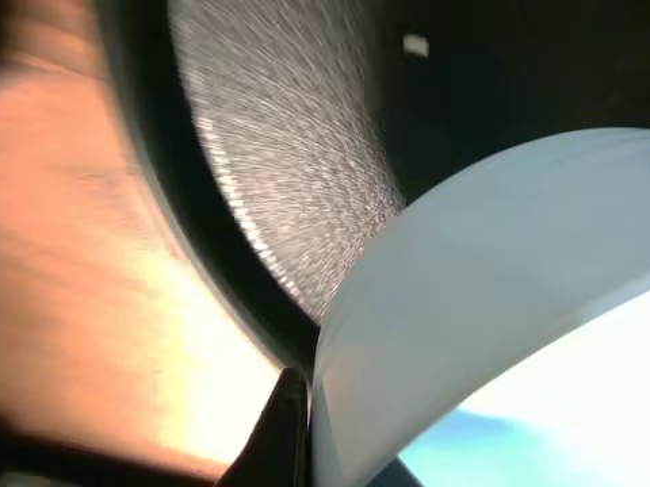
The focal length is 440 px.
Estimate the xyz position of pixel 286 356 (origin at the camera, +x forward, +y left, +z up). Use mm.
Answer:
(171, 15, -44)

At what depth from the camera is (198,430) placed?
223 millimetres

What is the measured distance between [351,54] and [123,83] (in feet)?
0.22

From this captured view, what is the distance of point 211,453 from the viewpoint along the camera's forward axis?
23.1cm

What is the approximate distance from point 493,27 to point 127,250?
5.94 inches

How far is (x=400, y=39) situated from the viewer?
0.417ft

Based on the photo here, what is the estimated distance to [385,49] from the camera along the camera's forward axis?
0.421 feet

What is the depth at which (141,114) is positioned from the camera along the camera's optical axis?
0.13 meters

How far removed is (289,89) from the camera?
135 millimetres

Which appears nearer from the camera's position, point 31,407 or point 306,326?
point 306,326

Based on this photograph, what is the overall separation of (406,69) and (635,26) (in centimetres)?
6.2

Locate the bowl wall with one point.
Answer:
(538, 298)

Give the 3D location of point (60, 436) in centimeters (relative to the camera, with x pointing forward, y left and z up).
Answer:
(23.6, 14.5, -10.5)

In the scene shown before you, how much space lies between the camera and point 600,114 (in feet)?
0.43

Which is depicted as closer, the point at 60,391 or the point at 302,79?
the point at 302,79

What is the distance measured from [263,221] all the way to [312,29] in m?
0.07

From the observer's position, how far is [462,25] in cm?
12.4
